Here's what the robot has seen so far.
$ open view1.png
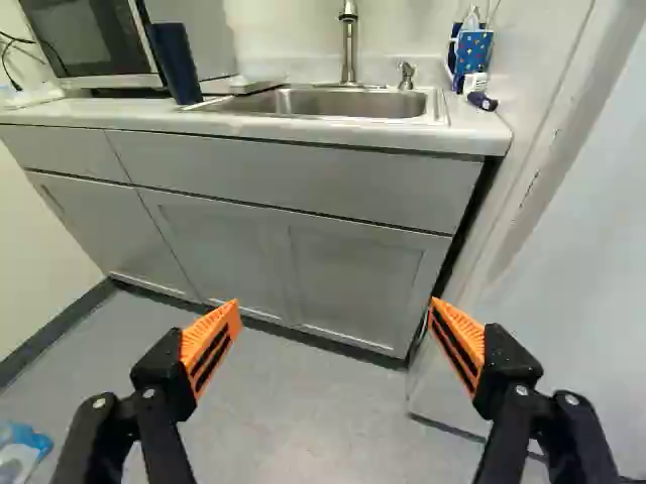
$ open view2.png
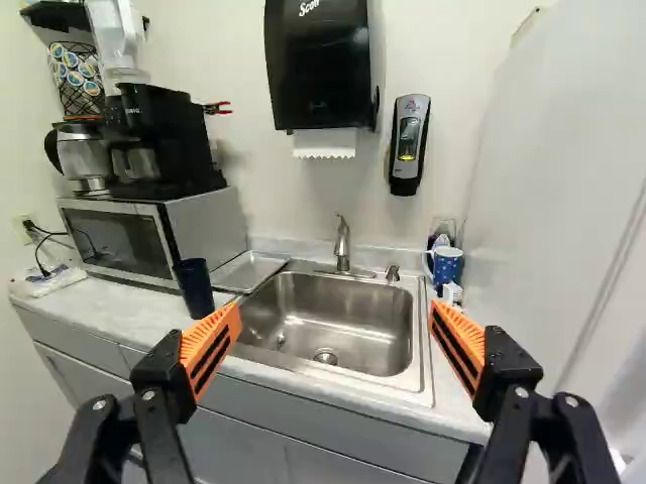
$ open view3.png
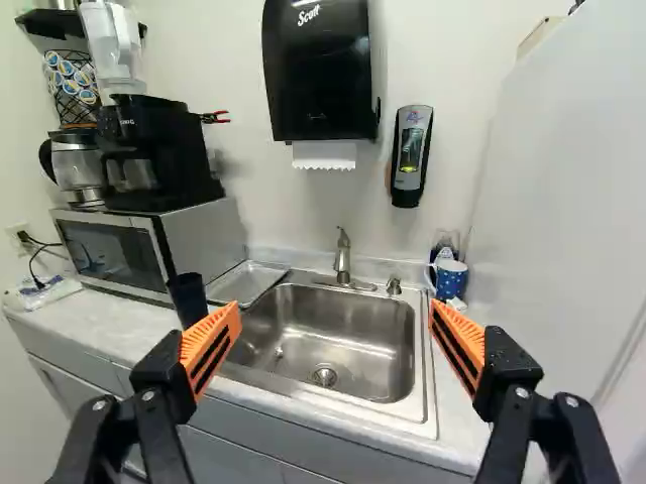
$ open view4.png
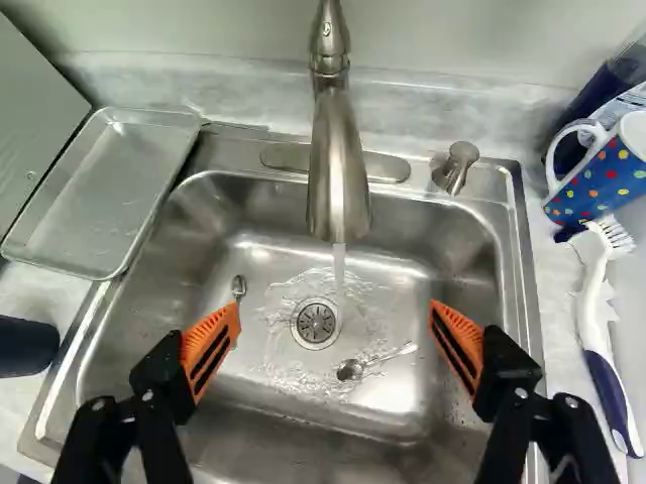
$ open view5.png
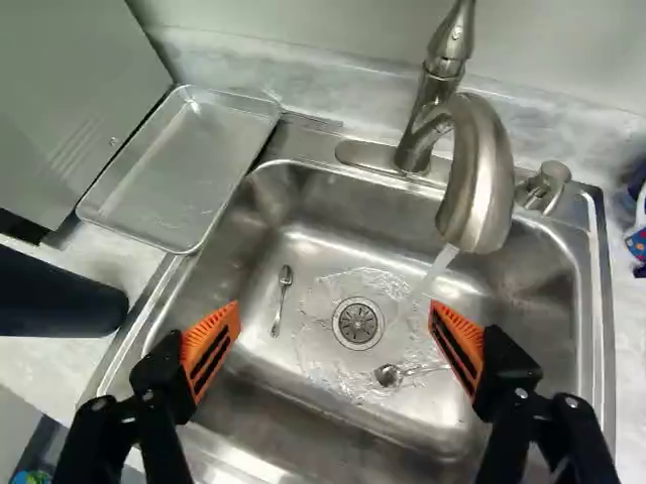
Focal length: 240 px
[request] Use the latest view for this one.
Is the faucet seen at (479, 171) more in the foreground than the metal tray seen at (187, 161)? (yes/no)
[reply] yes
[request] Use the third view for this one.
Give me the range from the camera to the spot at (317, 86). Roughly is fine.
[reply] 0.60 m
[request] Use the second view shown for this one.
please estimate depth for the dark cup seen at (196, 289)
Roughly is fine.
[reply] 0.65 m
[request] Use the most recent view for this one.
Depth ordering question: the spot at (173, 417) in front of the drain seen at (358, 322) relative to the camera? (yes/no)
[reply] yes
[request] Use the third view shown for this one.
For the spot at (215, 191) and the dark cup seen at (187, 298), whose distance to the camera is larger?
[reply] the spot at (215, 191)
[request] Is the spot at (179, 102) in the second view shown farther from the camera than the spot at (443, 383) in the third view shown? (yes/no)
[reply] yes
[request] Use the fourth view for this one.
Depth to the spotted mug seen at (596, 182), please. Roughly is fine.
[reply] 0.27 m
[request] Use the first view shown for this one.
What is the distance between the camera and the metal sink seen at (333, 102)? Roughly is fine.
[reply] 0.81 m
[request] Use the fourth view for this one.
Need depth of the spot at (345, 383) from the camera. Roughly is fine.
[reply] 0.47 m
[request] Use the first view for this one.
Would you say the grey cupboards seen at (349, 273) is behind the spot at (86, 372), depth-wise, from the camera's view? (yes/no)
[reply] no
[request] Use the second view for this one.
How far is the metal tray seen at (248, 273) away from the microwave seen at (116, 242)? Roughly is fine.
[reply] 0.44 m
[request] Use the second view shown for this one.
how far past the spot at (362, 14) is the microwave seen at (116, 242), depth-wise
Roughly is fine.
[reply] 0.26 m
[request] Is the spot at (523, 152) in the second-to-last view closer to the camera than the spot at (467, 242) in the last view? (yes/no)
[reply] no
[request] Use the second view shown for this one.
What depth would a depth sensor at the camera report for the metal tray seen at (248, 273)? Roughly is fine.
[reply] 0.95 m
